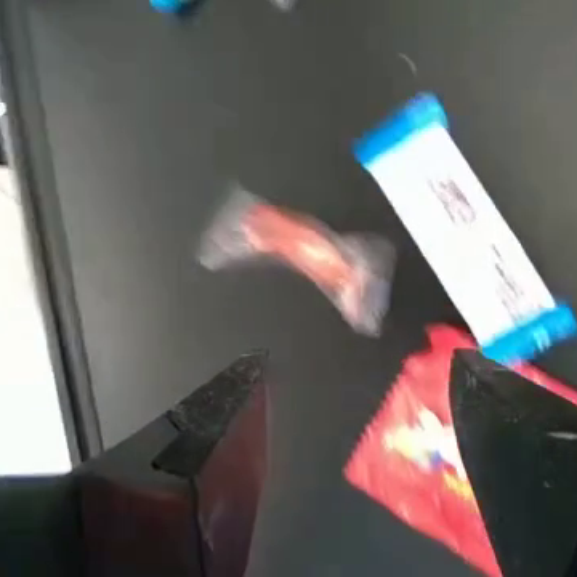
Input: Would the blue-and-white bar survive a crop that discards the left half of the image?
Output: Yes.
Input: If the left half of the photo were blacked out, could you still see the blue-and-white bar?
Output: Yes.
